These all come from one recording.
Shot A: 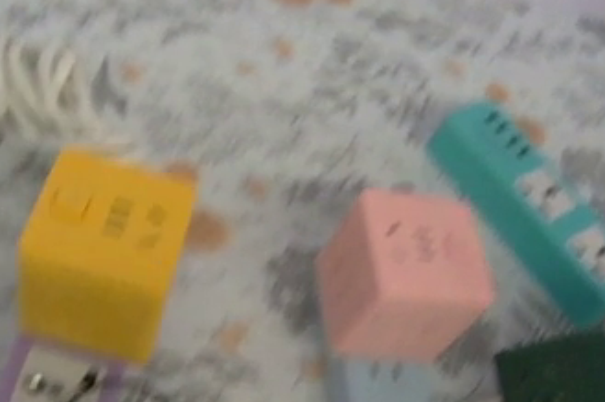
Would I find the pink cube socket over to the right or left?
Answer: right
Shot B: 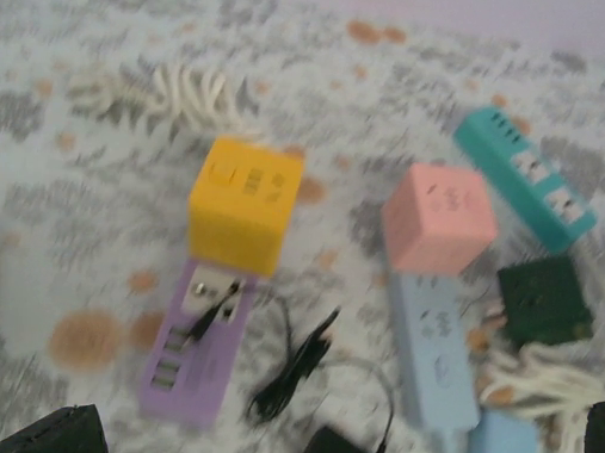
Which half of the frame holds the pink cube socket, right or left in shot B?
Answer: right
